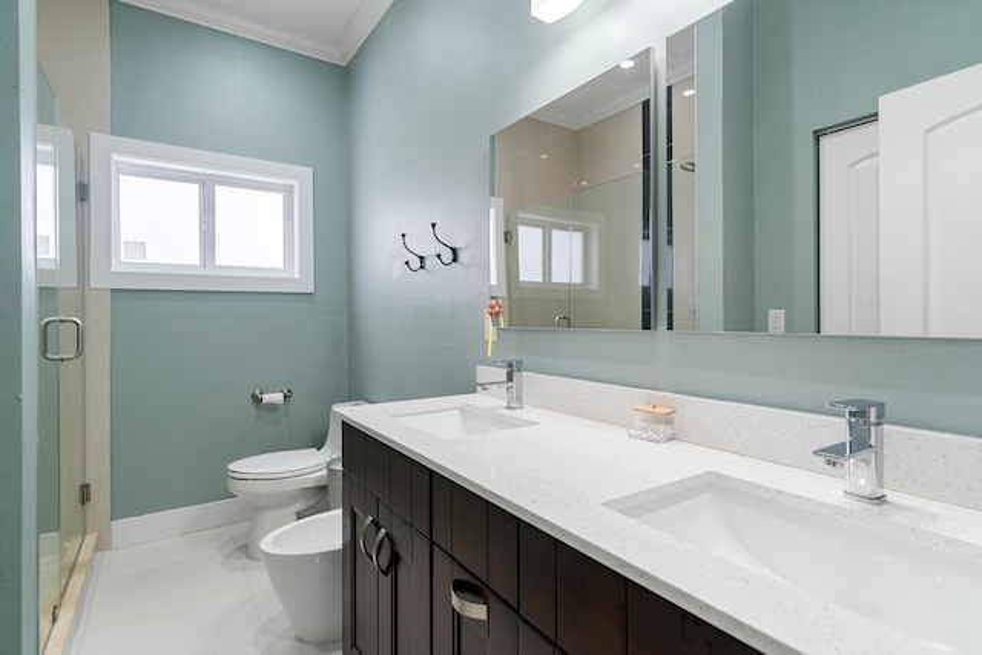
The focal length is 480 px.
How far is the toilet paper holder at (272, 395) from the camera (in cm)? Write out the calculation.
Endpoints: (251, 398), (293, 395)
True size ≈ 24.8 cm
Size in pixels = √((293 - 251)² + (398 - 395)²) = 42 px
Depth = focal length × true size / size in pixels = 480 × 24.8 / 42 = 283.4 cm
